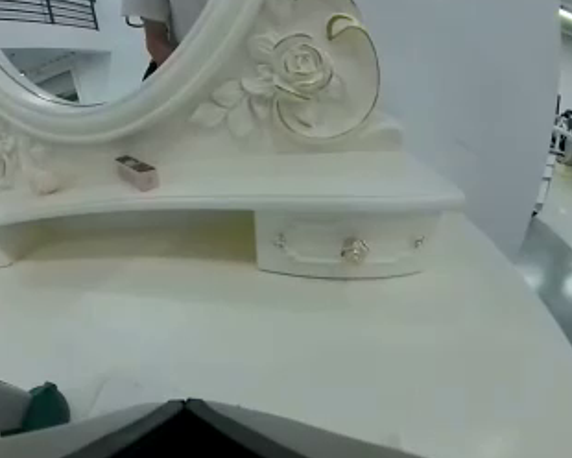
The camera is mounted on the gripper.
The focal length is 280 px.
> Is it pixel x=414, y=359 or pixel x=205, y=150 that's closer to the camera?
pixel x=414, y=359
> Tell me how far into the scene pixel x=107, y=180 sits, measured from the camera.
approximately 309 mm
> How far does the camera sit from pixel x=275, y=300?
approximately 252 mm
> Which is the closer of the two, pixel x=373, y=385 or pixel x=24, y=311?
pixel x=373, y=385
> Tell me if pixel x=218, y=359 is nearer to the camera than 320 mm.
yes
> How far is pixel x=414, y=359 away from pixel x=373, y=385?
approximately 42 mm
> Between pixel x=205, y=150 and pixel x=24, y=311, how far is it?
approximately 295 mm
